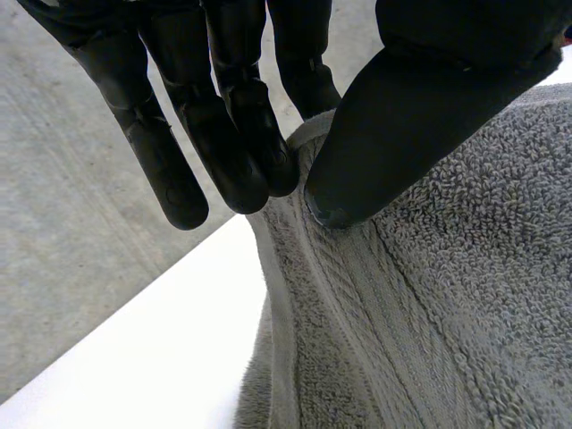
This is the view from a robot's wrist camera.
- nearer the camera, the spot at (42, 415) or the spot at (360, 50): the spot at (42, 415)
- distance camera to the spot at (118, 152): 21.4 inches
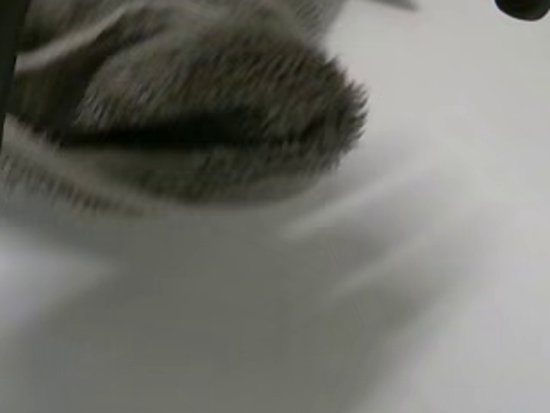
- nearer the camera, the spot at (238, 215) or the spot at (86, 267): the spot at (86, 267)
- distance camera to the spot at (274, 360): 7.5 inches
